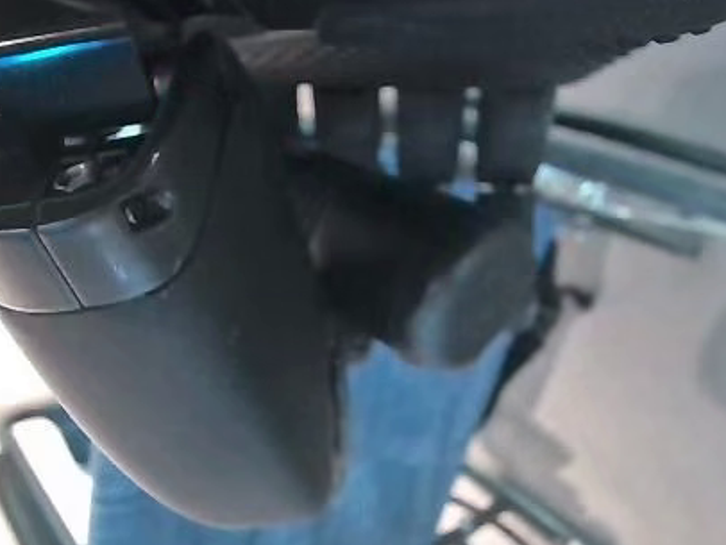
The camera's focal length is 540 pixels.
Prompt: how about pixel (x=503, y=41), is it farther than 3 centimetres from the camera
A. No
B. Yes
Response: B

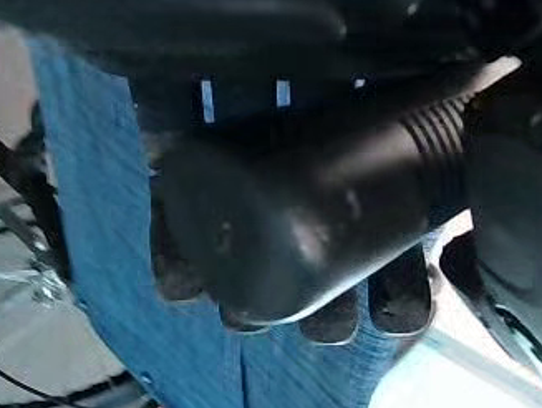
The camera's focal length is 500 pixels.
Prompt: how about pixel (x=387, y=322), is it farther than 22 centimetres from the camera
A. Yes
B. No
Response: B

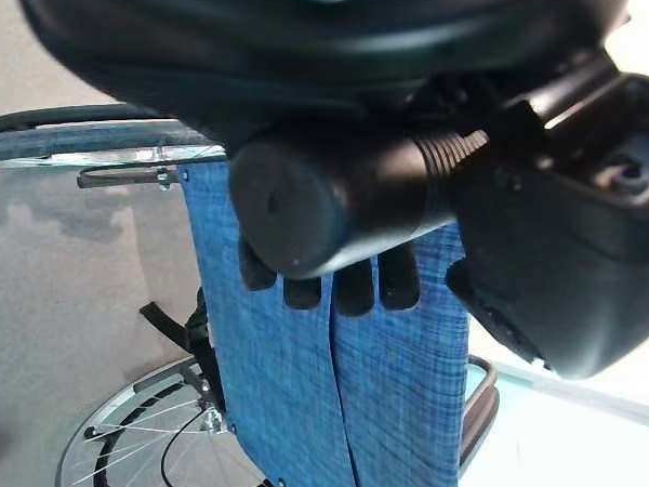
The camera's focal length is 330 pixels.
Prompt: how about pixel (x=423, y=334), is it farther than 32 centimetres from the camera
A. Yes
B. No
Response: B

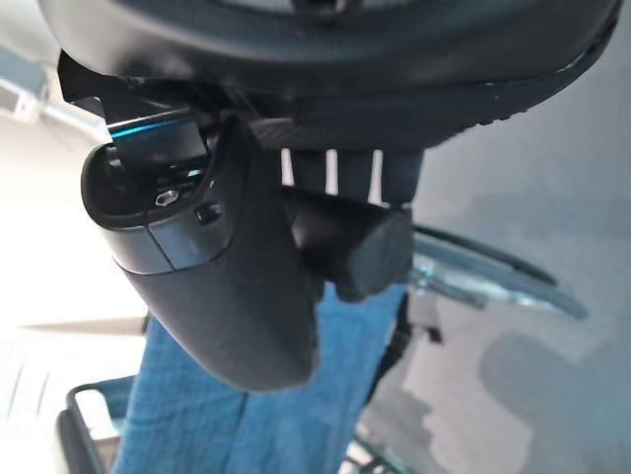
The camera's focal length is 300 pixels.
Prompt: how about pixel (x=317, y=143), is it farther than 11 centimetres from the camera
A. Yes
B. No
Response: B

